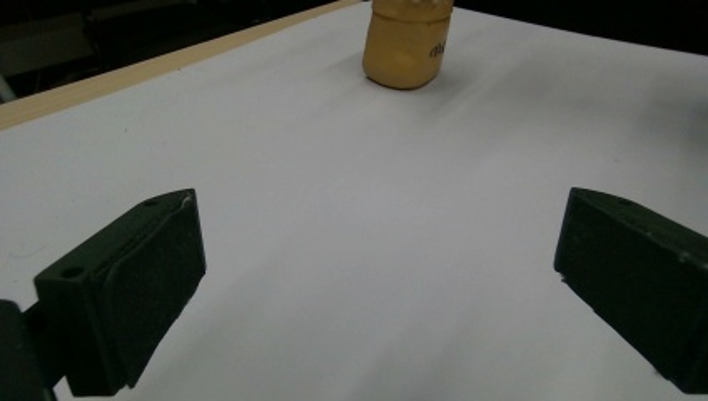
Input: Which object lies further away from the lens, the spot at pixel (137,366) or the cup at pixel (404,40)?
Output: cup at pixel (404,40)
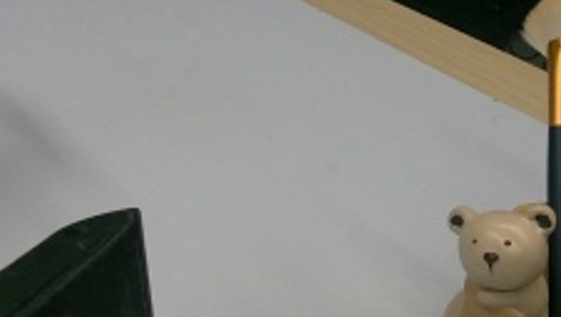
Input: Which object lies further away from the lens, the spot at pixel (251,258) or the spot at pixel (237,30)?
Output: spot at pixel (237,30)
